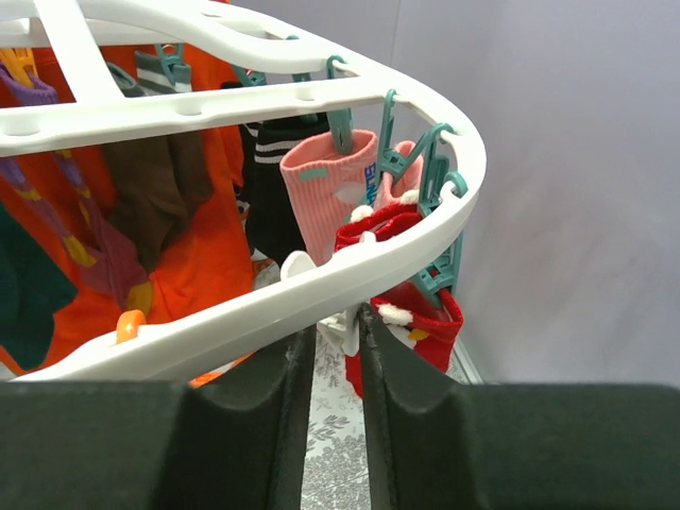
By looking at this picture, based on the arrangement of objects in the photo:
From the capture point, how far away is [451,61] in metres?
0.507

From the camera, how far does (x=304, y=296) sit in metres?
0.114

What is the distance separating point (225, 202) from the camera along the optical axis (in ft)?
1.820

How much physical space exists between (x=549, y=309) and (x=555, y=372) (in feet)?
0.240

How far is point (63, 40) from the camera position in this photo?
177 mm

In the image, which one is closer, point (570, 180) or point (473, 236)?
point (570, 180)

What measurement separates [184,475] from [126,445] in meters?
0.010

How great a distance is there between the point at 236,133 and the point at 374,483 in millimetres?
486

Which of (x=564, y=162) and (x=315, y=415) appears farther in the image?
(x=315, y=415)

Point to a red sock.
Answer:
(420, 340)

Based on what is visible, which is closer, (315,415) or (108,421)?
(108,421)

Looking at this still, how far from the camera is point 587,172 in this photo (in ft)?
1.193

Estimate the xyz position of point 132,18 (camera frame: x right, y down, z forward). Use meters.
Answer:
(-0.104, -0.121, 0.207)

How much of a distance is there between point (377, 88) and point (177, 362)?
15.9 cm

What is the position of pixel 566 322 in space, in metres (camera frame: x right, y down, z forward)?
(0.235, 0.065, 0.429)

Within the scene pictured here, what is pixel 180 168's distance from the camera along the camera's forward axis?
486 mm

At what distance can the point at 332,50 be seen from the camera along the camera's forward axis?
9.08 inches

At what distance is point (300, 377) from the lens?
0.335ft
